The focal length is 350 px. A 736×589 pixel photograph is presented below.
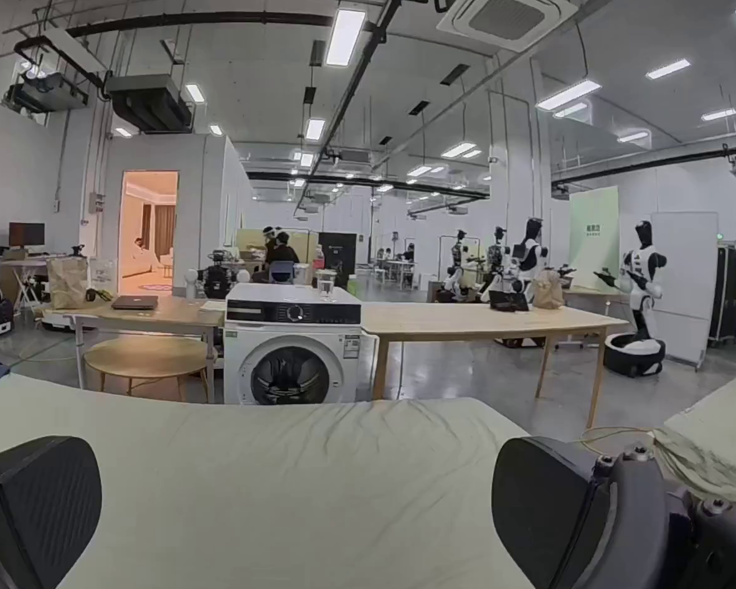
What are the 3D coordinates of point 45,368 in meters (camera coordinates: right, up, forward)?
(-2.500, -0.668, 1.955)

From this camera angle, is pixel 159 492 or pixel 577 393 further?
pixel 577 393

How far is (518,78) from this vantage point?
5898 mm

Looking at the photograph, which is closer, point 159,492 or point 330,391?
point 159,492

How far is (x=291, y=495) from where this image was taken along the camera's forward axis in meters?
0.642

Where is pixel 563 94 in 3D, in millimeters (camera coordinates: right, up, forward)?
(2904, 2667, 4060)

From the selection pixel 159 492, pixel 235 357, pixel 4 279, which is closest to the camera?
pixel 159 492

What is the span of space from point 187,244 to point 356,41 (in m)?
4.423

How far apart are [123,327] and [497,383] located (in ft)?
9.524

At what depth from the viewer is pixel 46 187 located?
398.2cm

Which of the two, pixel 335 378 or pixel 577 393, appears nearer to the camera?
pixel 335 378

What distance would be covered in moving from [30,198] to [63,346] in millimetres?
3307

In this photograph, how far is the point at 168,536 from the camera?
44.6 centimetres

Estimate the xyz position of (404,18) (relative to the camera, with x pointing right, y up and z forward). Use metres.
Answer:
(0.869, 4.653, 4.867)

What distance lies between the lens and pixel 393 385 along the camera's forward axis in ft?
9.942

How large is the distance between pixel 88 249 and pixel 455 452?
6375mm

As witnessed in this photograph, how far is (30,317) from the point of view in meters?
2.974

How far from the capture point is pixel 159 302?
1.676 meters

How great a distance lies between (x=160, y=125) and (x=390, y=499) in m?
6.440

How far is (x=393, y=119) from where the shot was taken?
8688 mm

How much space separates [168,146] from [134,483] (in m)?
6.430

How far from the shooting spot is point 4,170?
293.4 cm

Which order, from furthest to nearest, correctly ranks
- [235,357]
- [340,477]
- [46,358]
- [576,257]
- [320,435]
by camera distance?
[576,257]
[46,358]
[235,357]
[320,435]
[340,477]
